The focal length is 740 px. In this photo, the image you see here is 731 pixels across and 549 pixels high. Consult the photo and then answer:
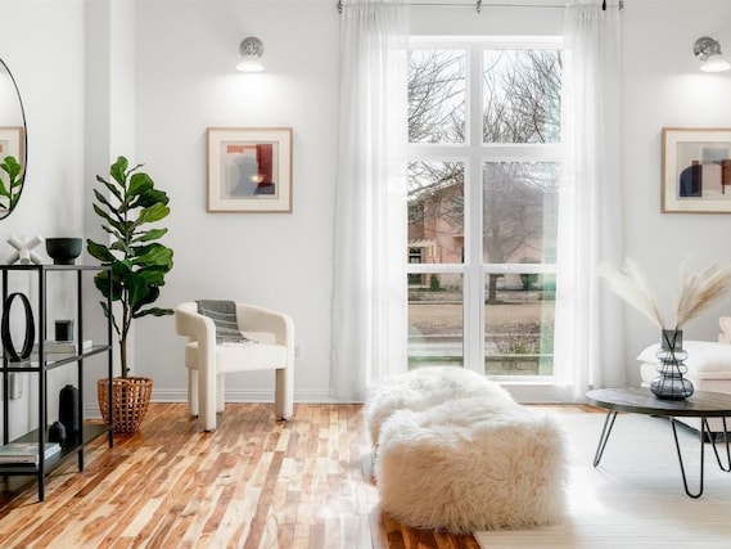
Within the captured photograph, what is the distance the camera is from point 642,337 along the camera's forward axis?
5413 mm

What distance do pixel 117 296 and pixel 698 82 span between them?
171 inches

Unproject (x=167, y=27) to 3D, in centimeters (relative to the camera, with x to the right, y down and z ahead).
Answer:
(-142, -177, 526)

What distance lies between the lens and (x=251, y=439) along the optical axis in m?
4.15

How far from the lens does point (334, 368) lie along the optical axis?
5.24m

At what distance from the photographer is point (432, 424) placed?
292cm

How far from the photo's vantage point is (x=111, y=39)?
186 inches

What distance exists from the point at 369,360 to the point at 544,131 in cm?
212

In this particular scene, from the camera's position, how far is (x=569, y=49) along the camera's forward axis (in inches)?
209

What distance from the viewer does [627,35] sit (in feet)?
17.7

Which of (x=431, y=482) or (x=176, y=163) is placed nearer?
(x=431, y=482)

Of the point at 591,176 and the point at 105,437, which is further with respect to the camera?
the point at 591,176

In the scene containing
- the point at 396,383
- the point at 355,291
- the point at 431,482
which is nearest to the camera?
the point at 431,482

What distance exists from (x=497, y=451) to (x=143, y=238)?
2.66 metres

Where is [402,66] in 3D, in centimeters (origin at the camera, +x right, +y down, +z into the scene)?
(26, -148, 525)

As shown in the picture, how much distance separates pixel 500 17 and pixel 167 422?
364 centimetres

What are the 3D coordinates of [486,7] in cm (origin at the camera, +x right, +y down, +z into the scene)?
(87, -193, 534)

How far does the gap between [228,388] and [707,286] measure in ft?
10.7

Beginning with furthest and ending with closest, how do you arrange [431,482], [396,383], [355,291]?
[355,291] → [396,383] → [431,482]

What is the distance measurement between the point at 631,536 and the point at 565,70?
12.0 feet

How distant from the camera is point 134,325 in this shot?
17.3ft

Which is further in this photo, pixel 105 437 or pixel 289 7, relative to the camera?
pixel 289 7

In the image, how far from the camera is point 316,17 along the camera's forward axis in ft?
17.4
